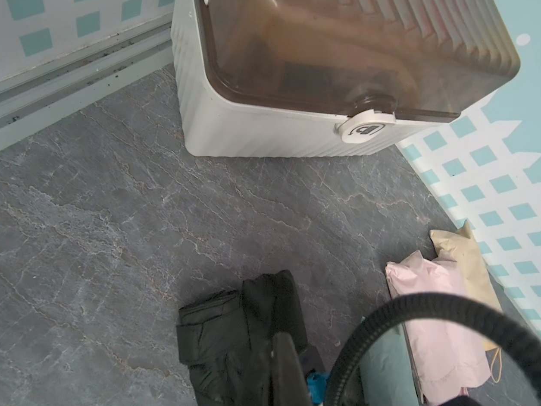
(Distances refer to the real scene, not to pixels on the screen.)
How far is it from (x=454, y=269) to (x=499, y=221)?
0.654ft

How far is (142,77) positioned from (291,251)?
0.268 m

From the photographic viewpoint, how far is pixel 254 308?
11.56 inches

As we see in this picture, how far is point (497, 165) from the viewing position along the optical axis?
498 mm

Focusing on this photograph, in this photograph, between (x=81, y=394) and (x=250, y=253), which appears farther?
(x=250, y=253)

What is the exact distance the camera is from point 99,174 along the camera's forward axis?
289 millimetres

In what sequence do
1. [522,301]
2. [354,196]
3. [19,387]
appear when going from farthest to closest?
1. [522,301]
2. [354,196]
3. [19,387]

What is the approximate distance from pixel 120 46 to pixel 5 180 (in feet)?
0.680

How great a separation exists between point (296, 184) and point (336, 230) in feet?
0.283

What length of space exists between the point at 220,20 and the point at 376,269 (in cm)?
37.0

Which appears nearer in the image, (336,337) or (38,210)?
(38,210)

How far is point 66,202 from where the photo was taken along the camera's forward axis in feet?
0.887

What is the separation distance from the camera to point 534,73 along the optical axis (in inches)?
15.74

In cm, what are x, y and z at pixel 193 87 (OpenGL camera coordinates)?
(-7.2, 10.2, -26.9)

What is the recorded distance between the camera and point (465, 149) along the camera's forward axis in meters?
0.510

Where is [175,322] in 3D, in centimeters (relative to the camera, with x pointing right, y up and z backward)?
(-9.4, -11.0, -28.9)

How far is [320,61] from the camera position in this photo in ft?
0.700

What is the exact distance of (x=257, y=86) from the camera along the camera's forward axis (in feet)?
0.736

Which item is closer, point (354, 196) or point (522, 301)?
point (354, 196)

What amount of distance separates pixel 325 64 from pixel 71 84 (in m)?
0.280

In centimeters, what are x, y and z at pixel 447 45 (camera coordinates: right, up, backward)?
(15.0, 12.5, -24.2)

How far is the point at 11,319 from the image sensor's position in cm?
23.4

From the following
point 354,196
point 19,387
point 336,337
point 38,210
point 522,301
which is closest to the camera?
point 19,387
